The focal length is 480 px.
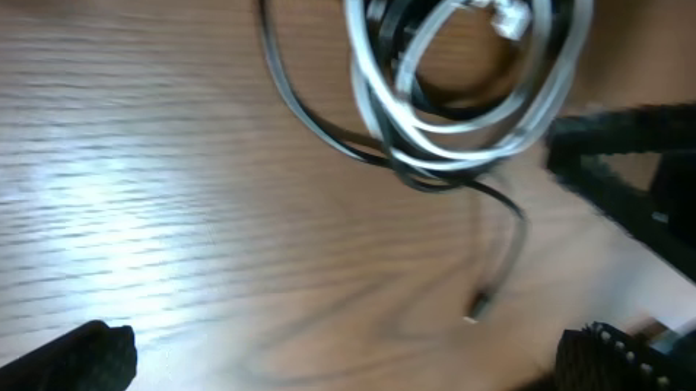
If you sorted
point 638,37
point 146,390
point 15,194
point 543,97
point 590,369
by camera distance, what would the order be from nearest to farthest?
1. point 590,369
2. point 15,194
3. point 146,390
4. point 543,97
5. point 638,37

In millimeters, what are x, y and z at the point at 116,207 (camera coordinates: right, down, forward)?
(-83, 4, 168)

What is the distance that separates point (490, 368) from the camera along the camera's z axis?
0.401m

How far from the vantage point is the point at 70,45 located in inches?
5.42

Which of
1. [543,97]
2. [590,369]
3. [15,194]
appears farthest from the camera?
[543,97]

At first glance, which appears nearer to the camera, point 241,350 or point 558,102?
point 241,350

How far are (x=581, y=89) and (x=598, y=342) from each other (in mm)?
226

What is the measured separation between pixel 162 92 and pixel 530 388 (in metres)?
0.460

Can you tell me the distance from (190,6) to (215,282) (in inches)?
4.49

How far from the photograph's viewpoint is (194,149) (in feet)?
0.567

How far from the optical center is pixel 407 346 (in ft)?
1.029

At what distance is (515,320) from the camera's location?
1.243 feet

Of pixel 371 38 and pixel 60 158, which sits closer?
pixel 60 158

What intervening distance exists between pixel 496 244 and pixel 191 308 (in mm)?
195

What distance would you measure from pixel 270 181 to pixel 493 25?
0.408 feet

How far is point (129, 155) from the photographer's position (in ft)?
0.531

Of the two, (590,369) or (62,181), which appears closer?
(590,369)

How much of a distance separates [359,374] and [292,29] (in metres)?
0.219

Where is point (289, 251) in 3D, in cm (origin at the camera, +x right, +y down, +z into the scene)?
(-2.7, 2.6, 22.0)

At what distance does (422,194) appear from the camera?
0.814ft

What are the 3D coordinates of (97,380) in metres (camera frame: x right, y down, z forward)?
(-0.047, 0.035, 0.090)

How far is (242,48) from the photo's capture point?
6.45 inches

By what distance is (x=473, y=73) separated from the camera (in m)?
0.224
